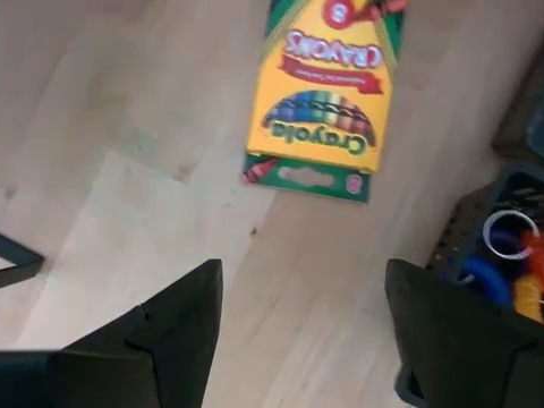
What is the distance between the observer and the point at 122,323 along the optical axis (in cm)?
6.7

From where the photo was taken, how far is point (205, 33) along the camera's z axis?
0.655 ft

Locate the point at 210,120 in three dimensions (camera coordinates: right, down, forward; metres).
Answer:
(-0.034, -0.046, 0.201)

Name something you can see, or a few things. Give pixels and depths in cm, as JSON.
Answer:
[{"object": "crayon box", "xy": [322, 108], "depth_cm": 19.1}]

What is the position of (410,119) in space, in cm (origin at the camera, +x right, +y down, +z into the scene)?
(7.7, -4.7, 20.3)

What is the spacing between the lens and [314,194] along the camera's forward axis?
0.201 meters

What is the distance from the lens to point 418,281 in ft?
0.292

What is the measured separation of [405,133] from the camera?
0.667 ft

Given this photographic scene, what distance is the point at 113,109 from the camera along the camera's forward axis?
20.0 centimetres

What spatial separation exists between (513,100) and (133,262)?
230mm

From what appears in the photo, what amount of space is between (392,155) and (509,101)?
72mm

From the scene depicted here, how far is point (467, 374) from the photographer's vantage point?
0.070m

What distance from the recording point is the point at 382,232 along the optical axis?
0.205m

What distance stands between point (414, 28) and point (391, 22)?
17 mm

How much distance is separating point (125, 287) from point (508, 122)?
224mm
